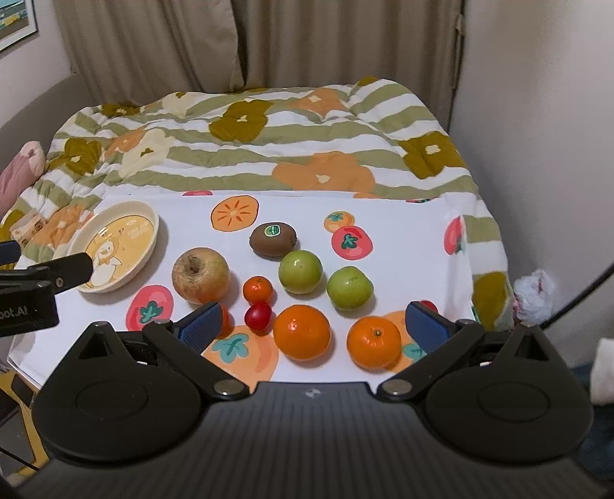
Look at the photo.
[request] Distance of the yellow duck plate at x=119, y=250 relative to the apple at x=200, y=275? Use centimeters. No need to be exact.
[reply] 22
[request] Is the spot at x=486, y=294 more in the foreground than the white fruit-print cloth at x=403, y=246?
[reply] No.
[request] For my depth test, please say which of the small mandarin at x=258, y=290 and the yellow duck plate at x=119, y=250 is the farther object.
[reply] yellow duck plate
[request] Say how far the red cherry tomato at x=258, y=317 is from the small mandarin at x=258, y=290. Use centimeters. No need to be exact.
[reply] 3
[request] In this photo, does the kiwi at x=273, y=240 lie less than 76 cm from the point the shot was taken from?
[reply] Yes.
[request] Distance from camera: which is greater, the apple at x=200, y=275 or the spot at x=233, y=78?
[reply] spot at x=233, y=78
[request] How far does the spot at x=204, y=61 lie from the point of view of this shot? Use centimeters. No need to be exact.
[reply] 110
